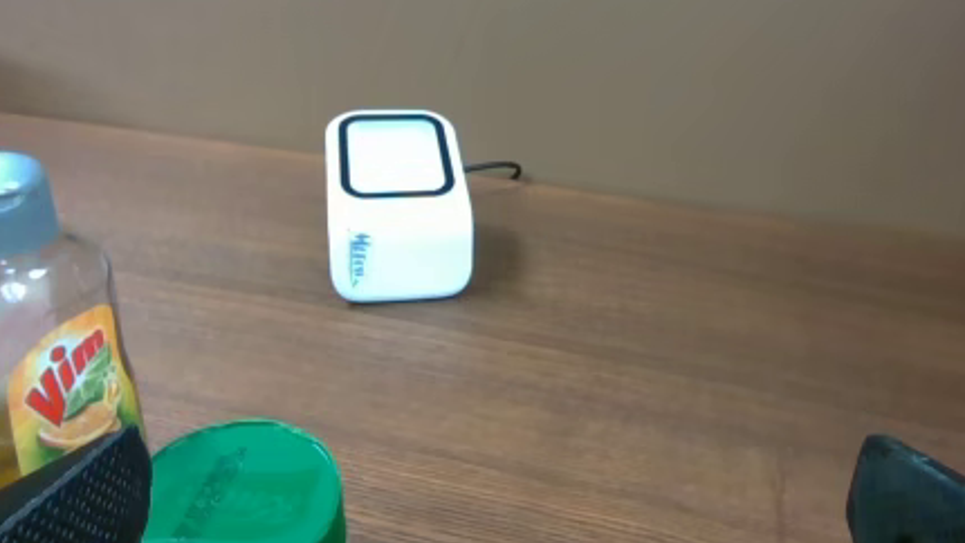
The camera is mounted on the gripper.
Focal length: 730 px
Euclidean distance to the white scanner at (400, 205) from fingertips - 14.2 inches
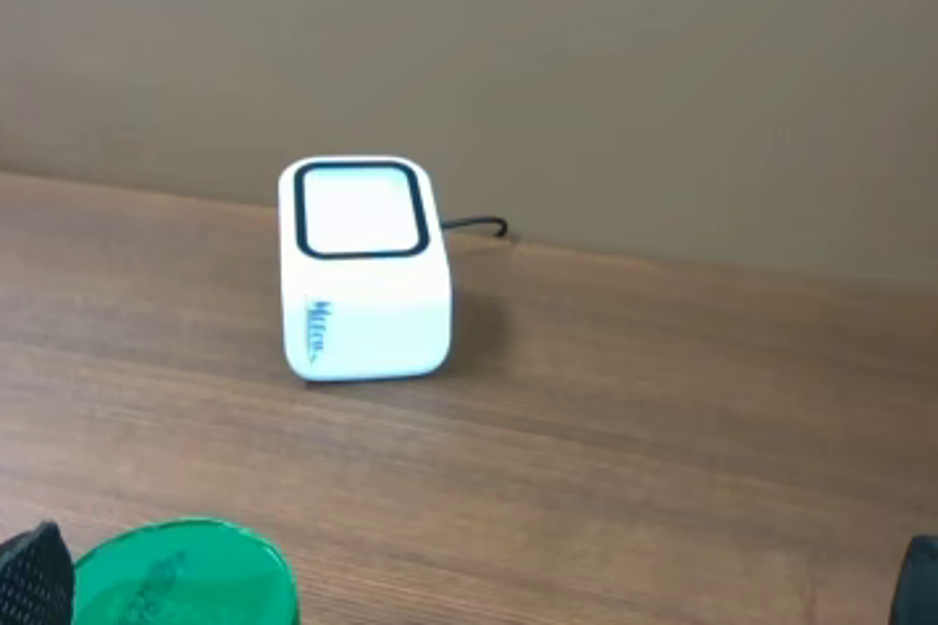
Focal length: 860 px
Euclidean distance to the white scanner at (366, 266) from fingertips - 14.2 inches
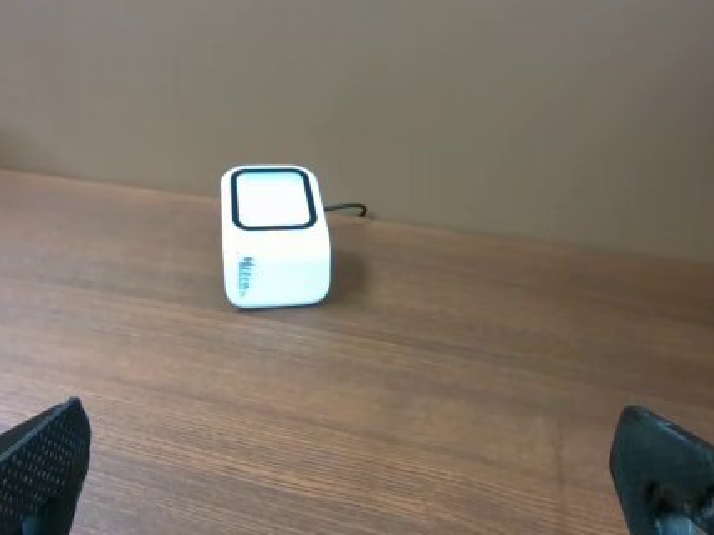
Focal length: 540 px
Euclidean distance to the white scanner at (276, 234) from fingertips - 14.2 inches
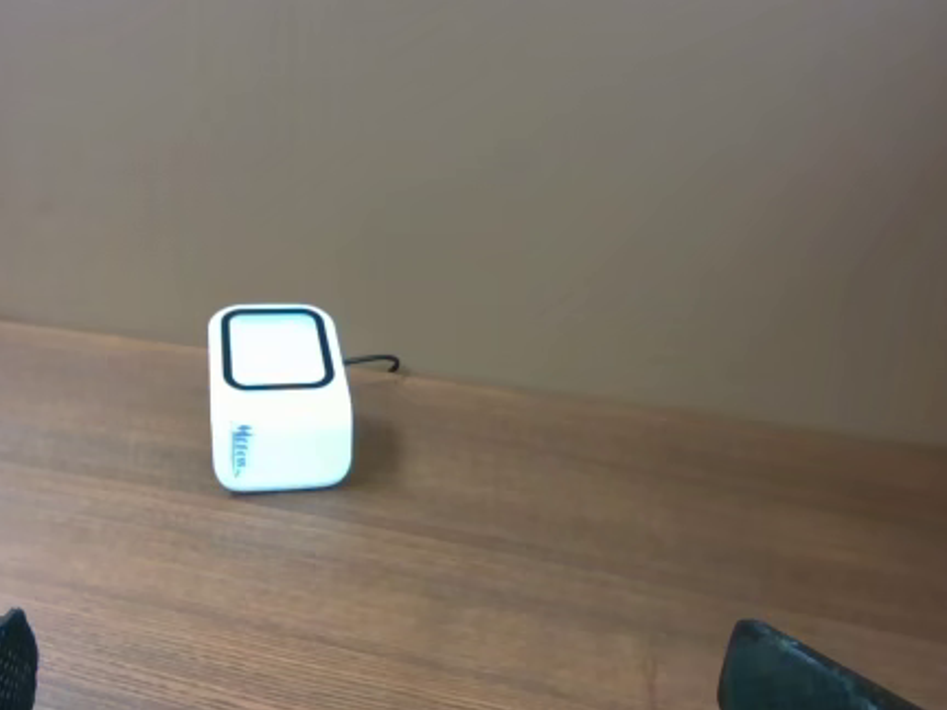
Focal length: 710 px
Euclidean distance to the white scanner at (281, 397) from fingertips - 14.2 inches
